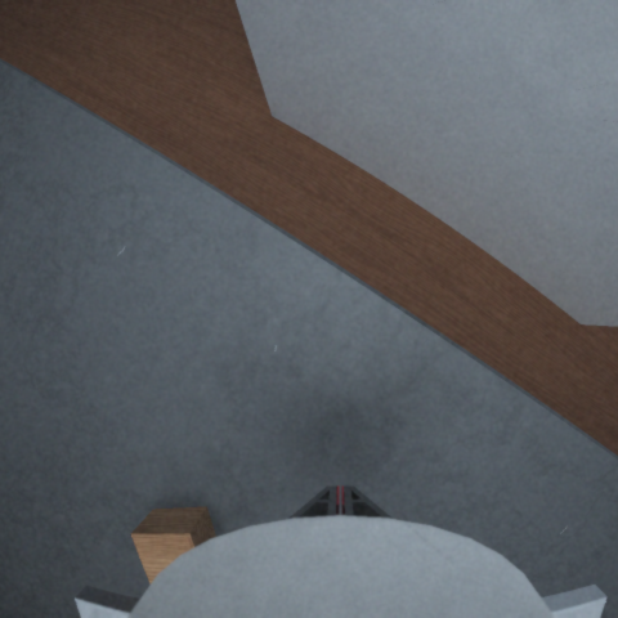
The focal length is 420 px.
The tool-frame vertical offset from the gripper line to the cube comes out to 3.9cm down.
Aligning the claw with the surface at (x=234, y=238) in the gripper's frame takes 5.0cm to the left and 9.7cm up.
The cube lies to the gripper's left.
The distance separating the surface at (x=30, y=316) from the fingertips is 19.1cm.
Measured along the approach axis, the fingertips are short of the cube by 2.5cm.
